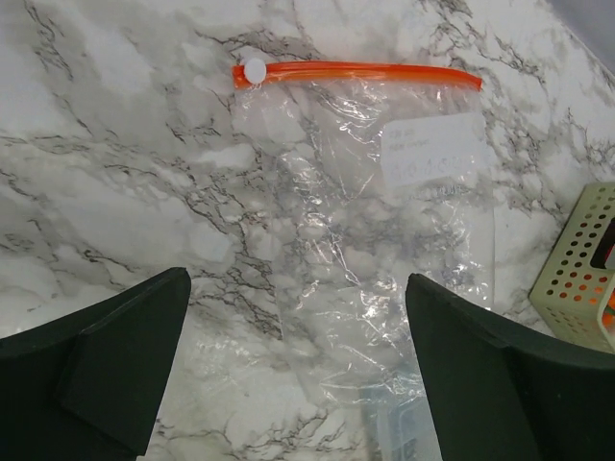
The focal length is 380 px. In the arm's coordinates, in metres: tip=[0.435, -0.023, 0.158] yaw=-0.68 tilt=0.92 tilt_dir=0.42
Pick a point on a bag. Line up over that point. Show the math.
Bag: at (372, 148)
Going straight down, the gripper lands at: (202, 247)
Gap right in the picture ≈ 0.148 m
Gap up in the picture ≈ 0.080 m
Picture right, in the arm's axes = (cos(yaw), sin(yaw)) = (cos(-0.68), sin(-0.68)) = (0.778, -0.629)
Picture up, in the arm's axes = (-sin(yaw), cos(yaw)) = (0.629, 0.778)
Move = gap right × picture right + gap up × picture up = 0.148 × (0.778, -0.629) + 0.080 × (0.629, 0.778) = (0.165, -0.031) m
Target = tip + move = (0.435, -0.023) + (0.165, -0.031) = (0.600, -0.054) m
Length of the move = √(0.165² + (-0.031)²) = 0.168 m
Lined up to begin with (within 0.02 m)? 0.168 ≥ 0.02, so no
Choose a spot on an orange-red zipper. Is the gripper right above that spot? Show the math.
Orange-red zipper: at (310, 69)
Going straight down, the gripper lands at: (202, 247)
Gap right in the picture ≈ 0.066 m
Gap up in the picture ≈ 0.122 m
Picture right, in the arm's axes = (cos(yaw), sin(yaw)) = (cos(-0.68), sin(-0.68)) = (0.778, -0.629)
Picture up, in the arm's axes = (-sin(yaw), cos(yaw)) = (0.629, 0.778)
Move = gap right × picture right + gap up × picture up = 0.066 × (0.778, -0.629) + 0.122 × (0.629, 0.778) = (0.128, 0.053) m
Target = tip + move = (0.435, -0.023) + (0.128, 0.053) = (0.563, 0.030) m
Length of the move = √(0.128² + 0.053²) = 0.139 m
Lined up (within 0.02 m)? 0.139 ≥ 0.02, so no
